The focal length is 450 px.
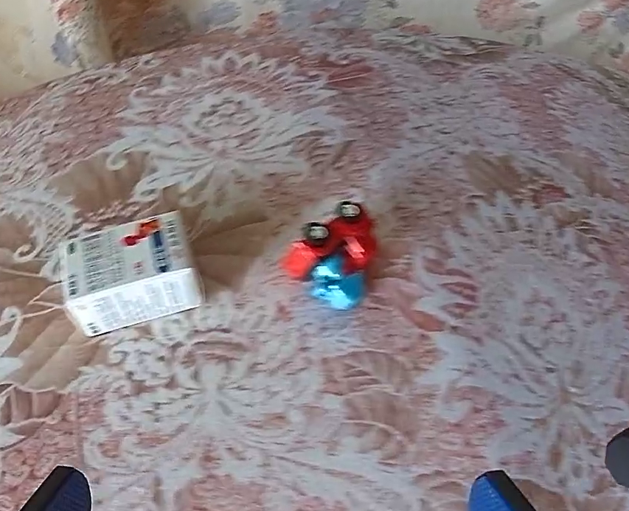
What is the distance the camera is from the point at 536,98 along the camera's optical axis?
1.408ft

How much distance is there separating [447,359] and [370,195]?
12.2 cm

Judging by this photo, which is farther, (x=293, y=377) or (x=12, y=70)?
(x=12, y=70)

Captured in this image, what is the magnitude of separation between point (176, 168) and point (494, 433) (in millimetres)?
261

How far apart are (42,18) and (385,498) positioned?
2.079 ft

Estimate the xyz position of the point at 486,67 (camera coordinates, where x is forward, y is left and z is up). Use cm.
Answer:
(44.9, -18.9, 21.4)

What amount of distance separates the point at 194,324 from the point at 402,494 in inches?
5.53

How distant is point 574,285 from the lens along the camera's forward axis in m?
0.281

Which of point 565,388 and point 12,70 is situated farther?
point 12,70

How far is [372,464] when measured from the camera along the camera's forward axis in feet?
0.660

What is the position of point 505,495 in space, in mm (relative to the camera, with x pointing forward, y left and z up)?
(86, -45, -52)

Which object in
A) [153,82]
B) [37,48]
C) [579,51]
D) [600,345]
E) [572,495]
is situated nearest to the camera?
[572,495]

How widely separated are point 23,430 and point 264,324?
0.476 feet

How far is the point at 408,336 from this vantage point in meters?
0.244

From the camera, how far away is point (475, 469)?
20.3cm

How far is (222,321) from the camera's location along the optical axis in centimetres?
24.1

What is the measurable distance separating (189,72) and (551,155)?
0.329 meters

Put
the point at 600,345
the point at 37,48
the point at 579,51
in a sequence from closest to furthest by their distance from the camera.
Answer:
the point at 600,345 < the point at 37,48 < the point at 579,51

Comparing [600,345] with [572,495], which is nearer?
[572,495]

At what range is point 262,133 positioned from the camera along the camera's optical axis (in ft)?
1.088

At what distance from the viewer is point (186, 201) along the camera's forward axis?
0.286 metres

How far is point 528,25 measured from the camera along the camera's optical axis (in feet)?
2.335

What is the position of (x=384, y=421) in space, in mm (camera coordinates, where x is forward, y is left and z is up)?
(215, -36, -82)
